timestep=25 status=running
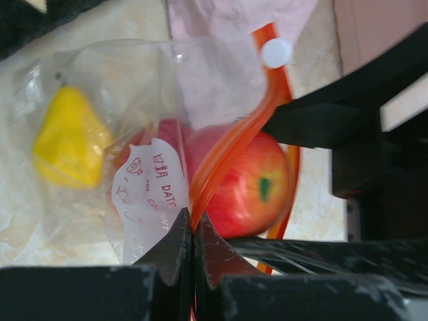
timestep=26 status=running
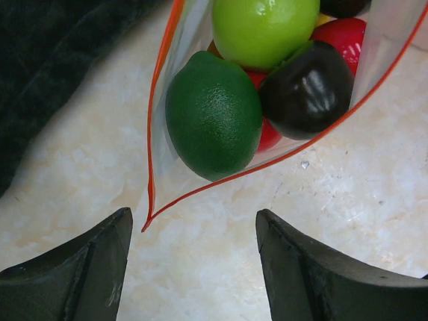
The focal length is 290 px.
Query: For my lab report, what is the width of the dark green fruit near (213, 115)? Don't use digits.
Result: seven centimetres
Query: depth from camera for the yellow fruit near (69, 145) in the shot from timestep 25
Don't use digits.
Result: twenty-seven centimetres
